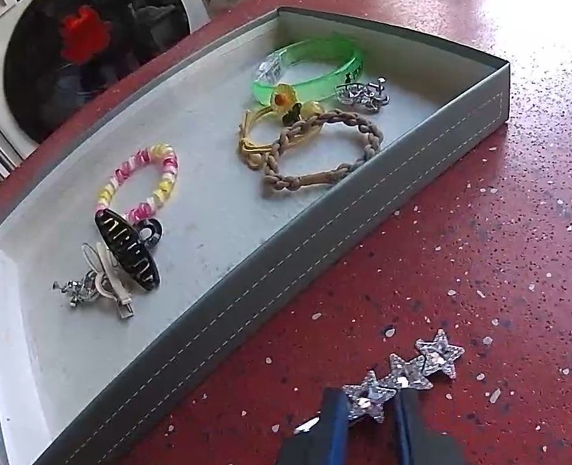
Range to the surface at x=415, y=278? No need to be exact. 15 cm
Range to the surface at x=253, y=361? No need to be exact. 15 cm
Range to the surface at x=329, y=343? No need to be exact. 15 cm
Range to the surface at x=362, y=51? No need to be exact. 26 cm
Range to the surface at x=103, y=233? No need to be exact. 18 cm
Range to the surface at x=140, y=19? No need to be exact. 90 cm
